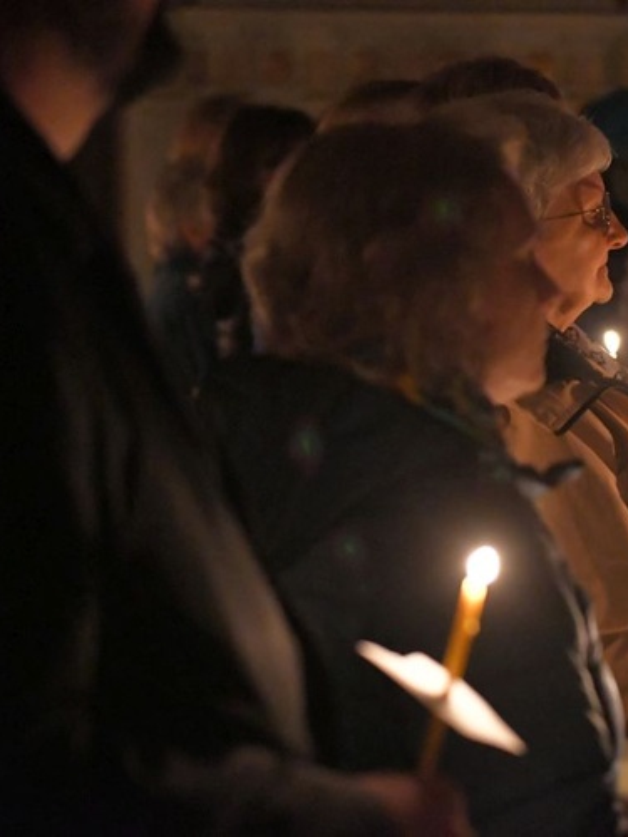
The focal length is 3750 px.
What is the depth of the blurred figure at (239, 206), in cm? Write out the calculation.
Endpoints: (289, 106), (217, 351)
Actual size ≈ 24.0 cm
Size in pixels = sqrt((289 - 217)^2 + (351 - 106)^2) = 255 px
Depth = focal length * actual size / size in pixels = 3750 * 24.0 / 255 = 352.9 cm
